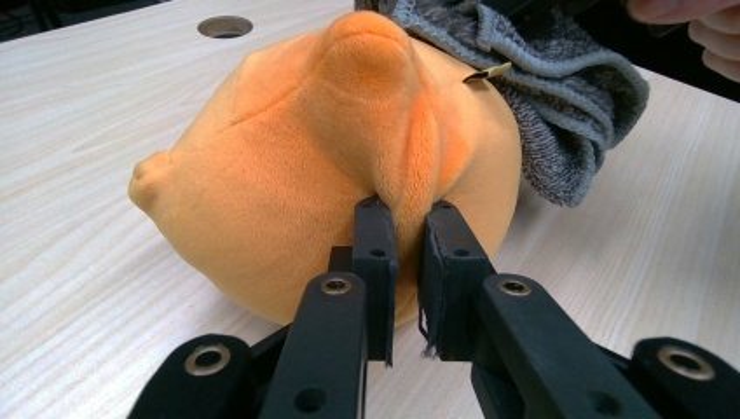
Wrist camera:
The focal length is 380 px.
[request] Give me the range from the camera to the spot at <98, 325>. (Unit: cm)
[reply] 16.0 cm
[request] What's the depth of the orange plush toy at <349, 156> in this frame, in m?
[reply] 0.096 m
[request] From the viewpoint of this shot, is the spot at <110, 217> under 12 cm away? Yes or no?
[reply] no
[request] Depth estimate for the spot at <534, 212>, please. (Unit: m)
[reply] 0.227 m
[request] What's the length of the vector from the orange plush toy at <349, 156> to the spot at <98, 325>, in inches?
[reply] 5.6 in
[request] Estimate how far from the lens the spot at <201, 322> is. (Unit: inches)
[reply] 6.5 in
